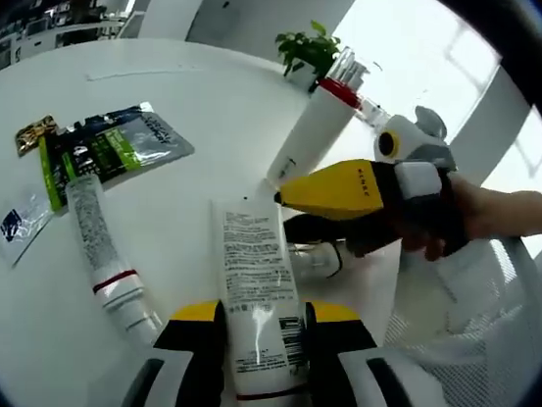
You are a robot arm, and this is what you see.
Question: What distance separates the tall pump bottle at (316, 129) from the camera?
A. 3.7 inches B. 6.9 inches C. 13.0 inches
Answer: B. 6.9 inches

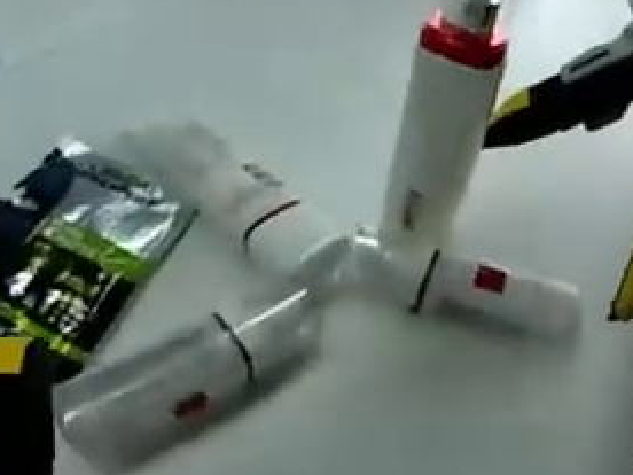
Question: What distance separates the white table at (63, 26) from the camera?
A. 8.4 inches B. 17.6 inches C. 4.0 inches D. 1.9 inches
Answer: B. 17.6 inches

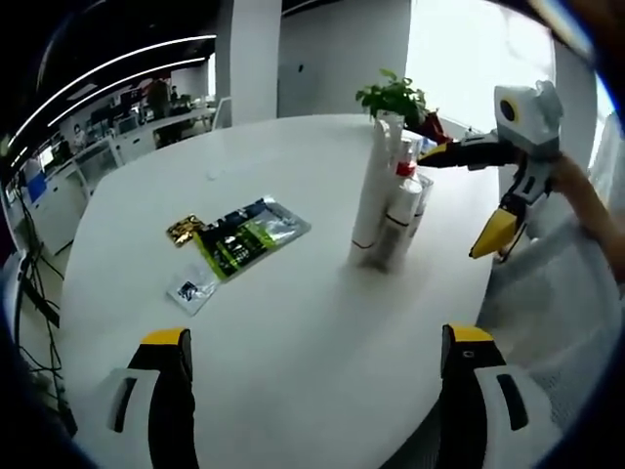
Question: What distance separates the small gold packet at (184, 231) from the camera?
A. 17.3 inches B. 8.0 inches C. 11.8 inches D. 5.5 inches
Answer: C. 11.8 inches

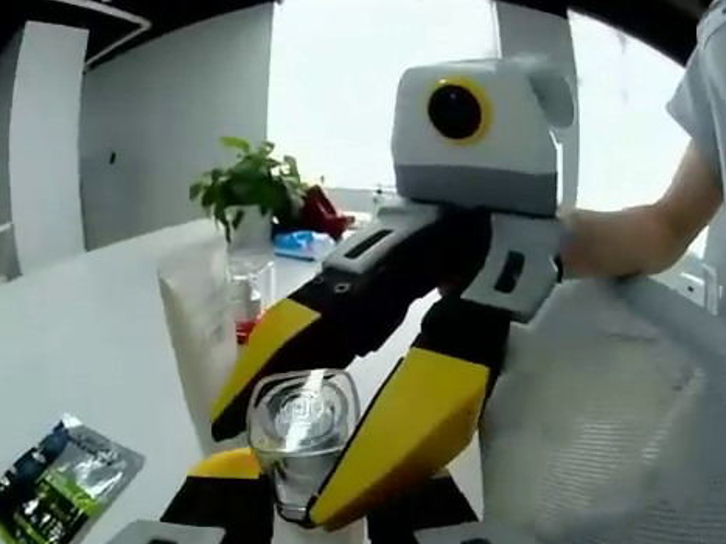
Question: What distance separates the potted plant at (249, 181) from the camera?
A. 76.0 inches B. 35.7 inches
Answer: B. 35.7 inches

